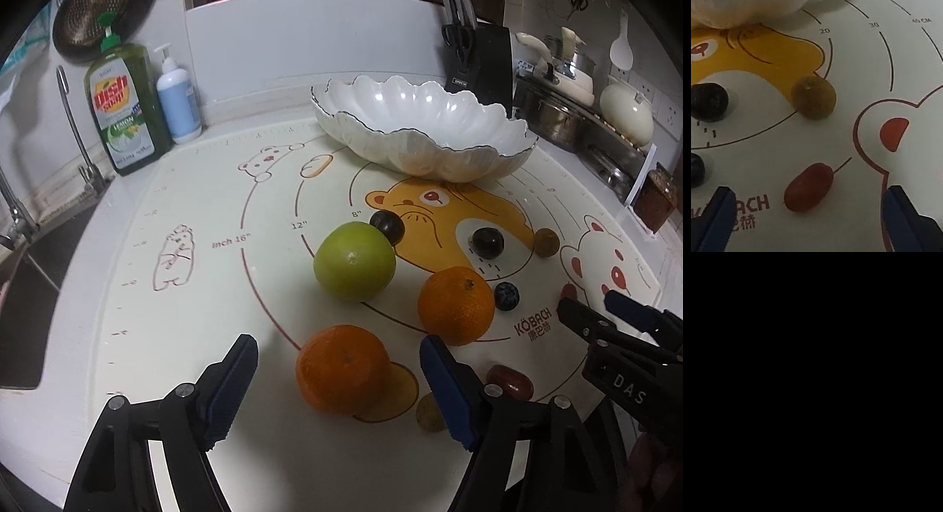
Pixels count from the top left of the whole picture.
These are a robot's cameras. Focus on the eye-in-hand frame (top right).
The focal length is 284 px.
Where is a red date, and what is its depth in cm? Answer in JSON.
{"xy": [808, 186], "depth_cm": 15.0}
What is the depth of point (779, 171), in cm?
16.0
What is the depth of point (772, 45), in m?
0.232
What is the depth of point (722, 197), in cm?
10.0
